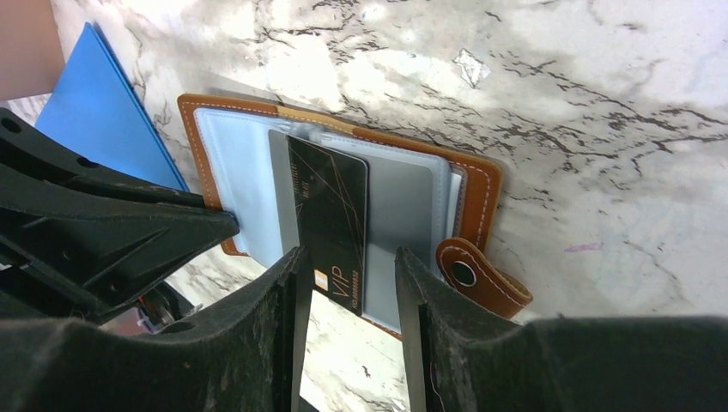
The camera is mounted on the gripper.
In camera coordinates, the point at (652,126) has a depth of 9.2 cm.
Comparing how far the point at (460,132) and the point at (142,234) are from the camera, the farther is the point at (142,234).
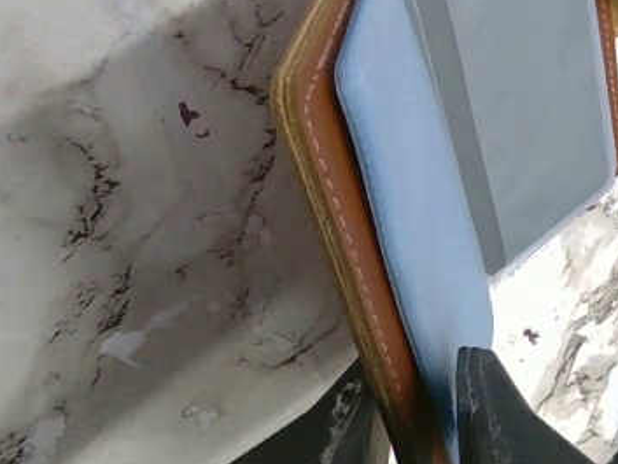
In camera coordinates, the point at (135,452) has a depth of 16.5 cm.
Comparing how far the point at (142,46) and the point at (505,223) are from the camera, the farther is the point at (505,223).
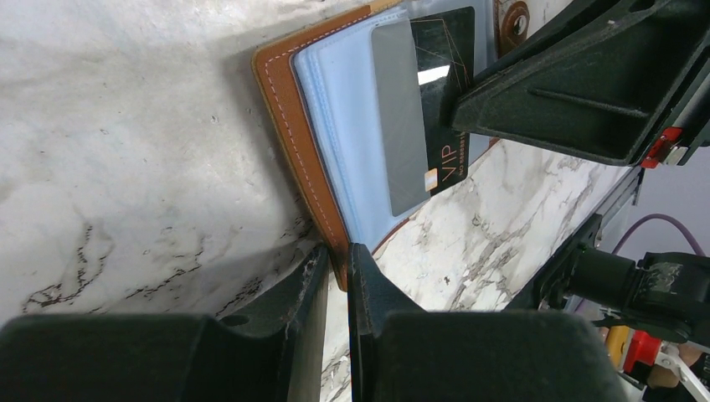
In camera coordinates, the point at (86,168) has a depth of 9.5 cm.
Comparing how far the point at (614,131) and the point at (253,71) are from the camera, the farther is the point at (614,131).
